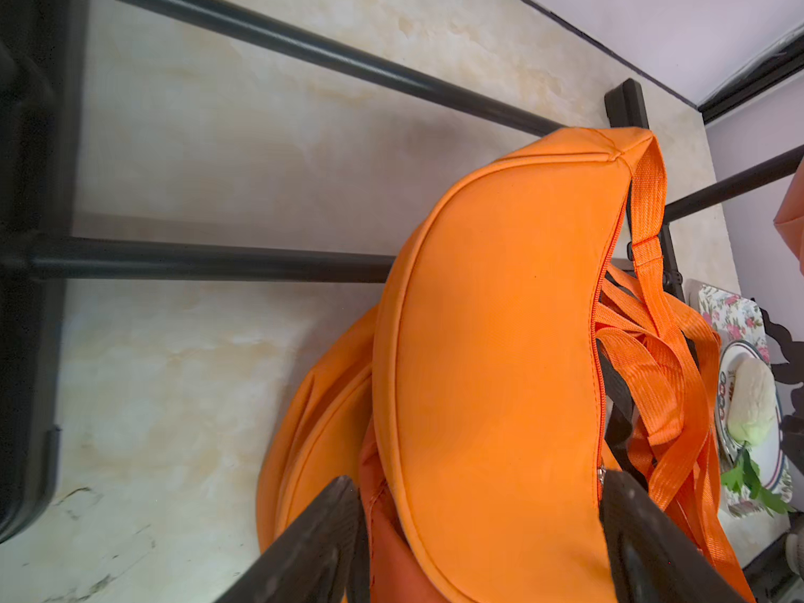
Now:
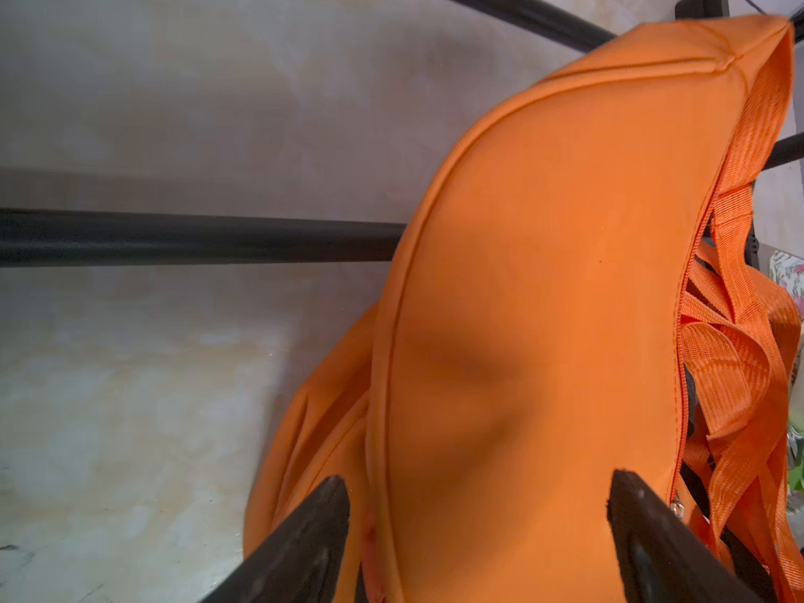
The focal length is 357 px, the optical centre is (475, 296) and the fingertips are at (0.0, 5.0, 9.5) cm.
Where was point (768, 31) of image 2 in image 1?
[641, 138]
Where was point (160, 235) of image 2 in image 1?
[214, 258]
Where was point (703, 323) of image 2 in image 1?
[618, 329]
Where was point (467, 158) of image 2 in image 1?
[444, 211]
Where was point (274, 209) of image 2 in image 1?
[289, 244]
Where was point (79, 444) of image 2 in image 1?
[140, 414]
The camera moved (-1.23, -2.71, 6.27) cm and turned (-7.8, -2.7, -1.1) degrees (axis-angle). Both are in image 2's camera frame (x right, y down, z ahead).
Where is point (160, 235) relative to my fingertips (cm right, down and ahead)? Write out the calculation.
Same point in image 1: (214, 258)
Lens distortion: small
Without the rotation = (214, 258) rotated by (7.8, 2.7, 1.1) degrees = (234, 205)
Shift in x = 234 - 160 = 74 px
Pixels from centre = 234 - 475 = -241 px
Depth = (focal length × move right - pixels from centre × move ahead) / shift = (357 × (-1.23) - (-241) × 6.27) / 74 = (-439.11 - (-1511.07)) / 74 = 1071.96 / 74 = 14.5 cm
Right of the camera ≈ -12.9 cm
Down from the camera ≈ -2.3 cm
From the fingertips = (right, down, depth) - fingertips = (-12.9, -2.3, 14.5) - (0.0, 5.0, 9.5) = (-12.9, -7.3, 5.0) cm
Is that point where the fingertips would close? no
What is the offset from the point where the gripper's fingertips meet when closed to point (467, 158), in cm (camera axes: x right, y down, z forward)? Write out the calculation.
Same point in image 1: (444, 211)
Lens distortion: small
Without the rotation = (444, 211) rotated by (7.8, 2.7, 1.1) degrees = (462, 157)
Shift in x = 462 - 467 = -5 px, too small to triangulate
Estimated depth ≈ 10.4 cm
Right of the camera ≈ -0.2 cm
Down from the camera ≈ -3.8 cm
From the fingertips = (right, down, depth) - fingertips = (-0.2, -3.8, 10.4) - (0.0, 5.0, 9.5) = (-0.2, -8.8, 0.9) cm
Is that point where the fingertips would close? no
